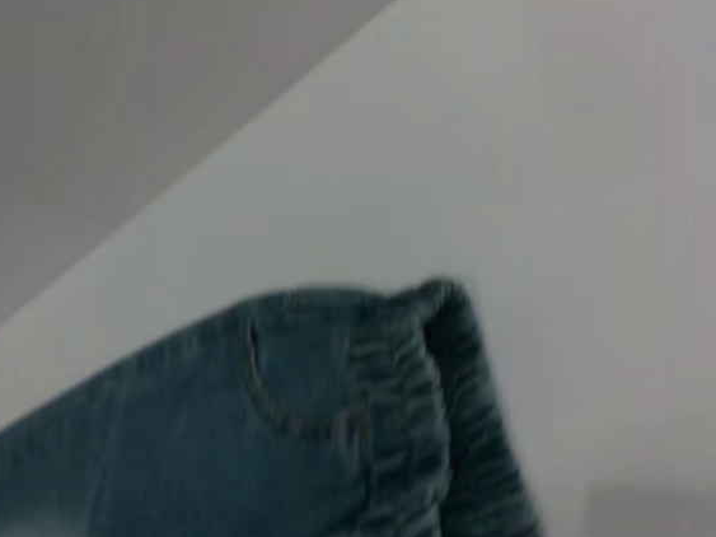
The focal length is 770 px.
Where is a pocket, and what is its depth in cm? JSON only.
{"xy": [299, 390], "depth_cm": 39.5}
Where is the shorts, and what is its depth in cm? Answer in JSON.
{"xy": [316, 430], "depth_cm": 37.6}
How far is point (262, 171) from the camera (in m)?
0.492
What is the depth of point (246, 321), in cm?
44.1
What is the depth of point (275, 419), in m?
0.399
